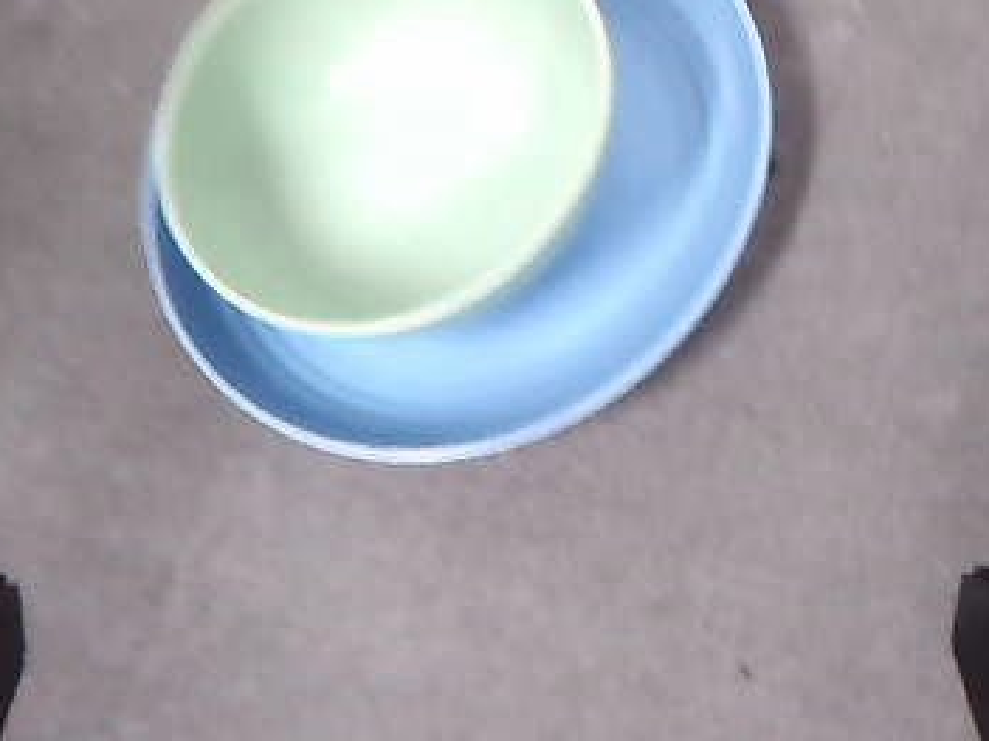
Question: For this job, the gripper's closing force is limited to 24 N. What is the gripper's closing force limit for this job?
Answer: The closing force limit is 24 N.

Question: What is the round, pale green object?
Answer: It is a bowl.

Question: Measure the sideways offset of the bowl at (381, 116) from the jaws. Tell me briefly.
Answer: 35 mm to the left or so.

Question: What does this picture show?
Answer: A pale green bowl rests inside a wider, shallow blue dish on a greyish surface, with dark gripper tips at the lower left and right edges.

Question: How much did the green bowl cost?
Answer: The photo doesn't show what the green bowl cost, so I can't tell.

